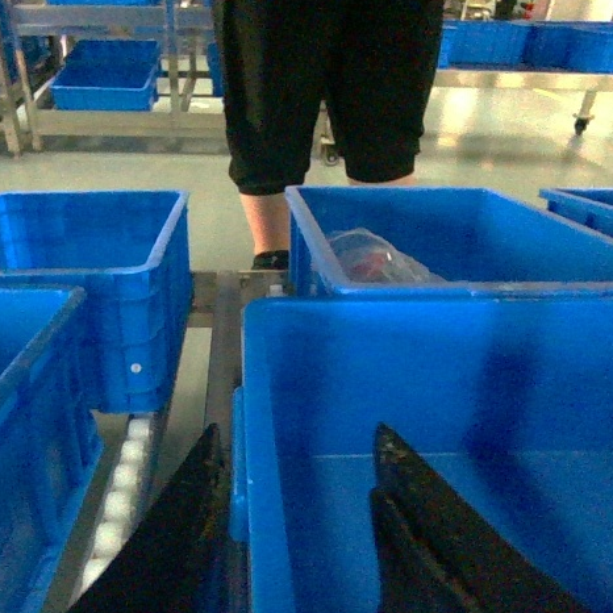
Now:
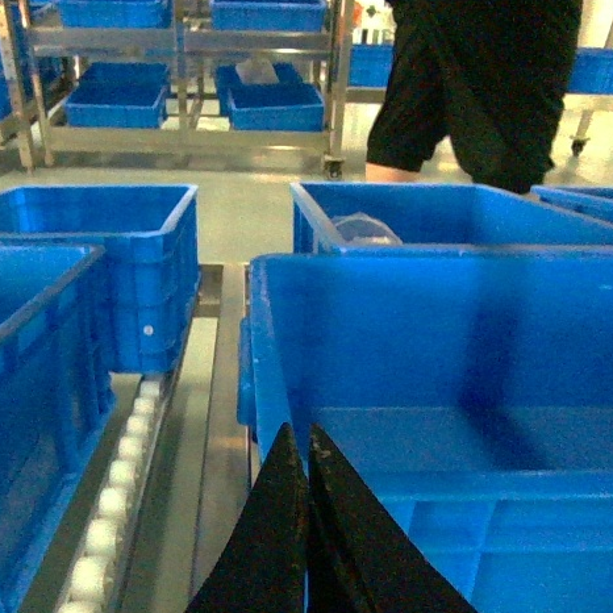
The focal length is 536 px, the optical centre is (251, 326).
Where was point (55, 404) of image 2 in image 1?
[33, 479]
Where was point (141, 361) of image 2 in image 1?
[129, 399]
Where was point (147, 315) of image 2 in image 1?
[135, 353]
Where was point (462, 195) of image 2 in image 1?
[467, 201]
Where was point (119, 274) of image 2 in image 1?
[103, 311]
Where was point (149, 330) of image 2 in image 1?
[136, 368]
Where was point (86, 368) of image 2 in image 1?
[66, 425]
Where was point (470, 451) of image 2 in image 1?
[478, 507]
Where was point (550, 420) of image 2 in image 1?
[562, 467]
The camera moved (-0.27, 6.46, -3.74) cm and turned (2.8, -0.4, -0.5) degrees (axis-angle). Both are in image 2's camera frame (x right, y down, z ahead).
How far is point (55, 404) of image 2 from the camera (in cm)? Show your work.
In image 1: (33, 479)
Lens distortion: small
With the camera's turn undone = (33, 479) rotated by (-2.8, 0.4, 0.5) degrees = (33, 505)
Parallax in y = 505 - 404 = 101 px
Pixels from centre = 505 - 326 = 179 px
Depth = (focal length * move down - pixels from centre * move ahead) / parallax = (536 * 6.46 - 179 * (-3.74)) / 101 = (3462.56 - (-669.46)) / 101 = 4132.02 / 101 = 40.9 cm
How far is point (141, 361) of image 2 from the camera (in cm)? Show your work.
In image 1: (129, 399)
Lens distortion: small
With the camera's turn undone = (129, 399) rotated by (-2.8, 0.4, 0.5) degrees = (131, 425)
Parallax in y = 425 - 361 = 64 px
Pixels from centre = 425 - 326 = 99 px
Depth = (focal length * move down - pixels from centre * move ahead) / parallax = (536 * 6.46 - 99 * (-3.74)) / 64 = (3462.56 - (-370.26)) / 64 = 3832.82 / 64 = 59.9 cm
